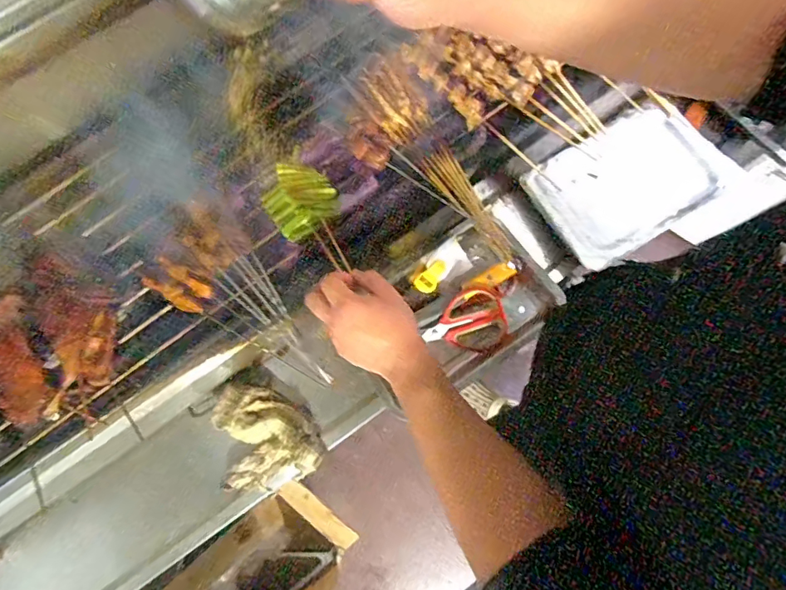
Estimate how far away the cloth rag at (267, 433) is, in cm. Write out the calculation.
Edges: (213, 424), (317, 425)
Physical size ≈ 15.5 cm
Apparent size = √((317 - 213)² + (425 - 424)²) = 104 px
Focal length ≈ 490 px
Distance = focal length × physical size / apparent size = 490 × 15.5 / 104 = 73.0 cm
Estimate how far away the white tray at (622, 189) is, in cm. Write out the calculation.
Edges: (554, 231), (699, 134)
Physical size ≈ 27.9 cm
Apparent size = √((699 - 554)² + (231 - 134)²) = 174 px
Distance = focal length × physical size / apparent size = 490 × 27.9 / 174 = 78.6 cm
